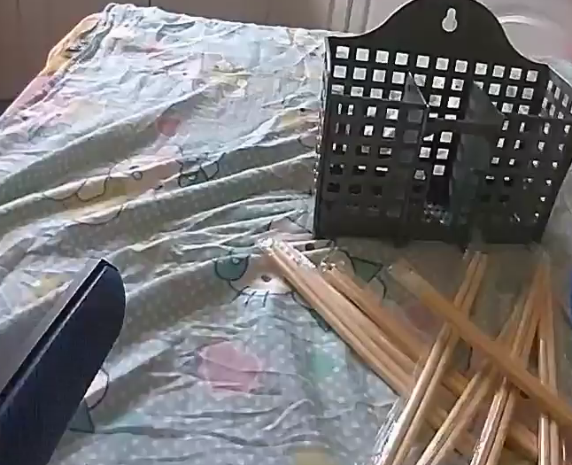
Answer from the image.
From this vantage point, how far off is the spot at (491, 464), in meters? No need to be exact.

0.22 meters

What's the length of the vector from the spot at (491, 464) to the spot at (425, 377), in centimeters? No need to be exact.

6 centimeters

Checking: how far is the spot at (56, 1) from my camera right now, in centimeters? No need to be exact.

136 centimeters

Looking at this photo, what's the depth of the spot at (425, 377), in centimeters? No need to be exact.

27 centimeters

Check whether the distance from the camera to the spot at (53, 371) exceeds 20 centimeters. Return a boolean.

false

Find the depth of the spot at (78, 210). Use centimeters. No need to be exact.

37 centimeters

